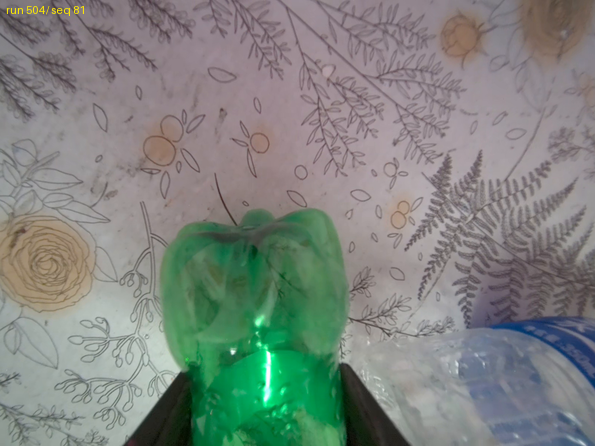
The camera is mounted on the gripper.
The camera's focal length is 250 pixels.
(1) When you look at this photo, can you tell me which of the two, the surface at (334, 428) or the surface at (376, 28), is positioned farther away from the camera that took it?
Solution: The surface at (376, 28)
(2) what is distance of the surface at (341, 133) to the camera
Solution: 12.1 cm
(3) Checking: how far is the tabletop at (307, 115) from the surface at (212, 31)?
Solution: 5.0 cm
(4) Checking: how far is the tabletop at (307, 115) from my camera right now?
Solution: 11.6 cm
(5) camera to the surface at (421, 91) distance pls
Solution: 13.0 cm
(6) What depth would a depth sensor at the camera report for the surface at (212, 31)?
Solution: 10.1 cm
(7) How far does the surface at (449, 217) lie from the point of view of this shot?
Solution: 14.3 cm
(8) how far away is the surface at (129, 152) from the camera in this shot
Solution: 9.6 cm
